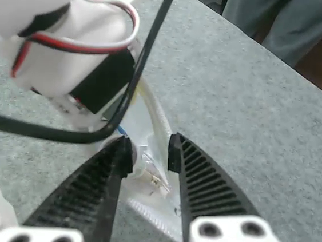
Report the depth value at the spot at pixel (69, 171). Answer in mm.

The camera is 302 millimeters from the spot at pixel (69, 171).

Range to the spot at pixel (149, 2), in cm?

It's 47.9 centimeters away.

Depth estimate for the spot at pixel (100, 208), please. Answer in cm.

Maybe 9.2 centimeters.

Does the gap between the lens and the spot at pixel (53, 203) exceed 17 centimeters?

no

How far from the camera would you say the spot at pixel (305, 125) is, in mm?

390 millimeters or so.

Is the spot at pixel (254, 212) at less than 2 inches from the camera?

no

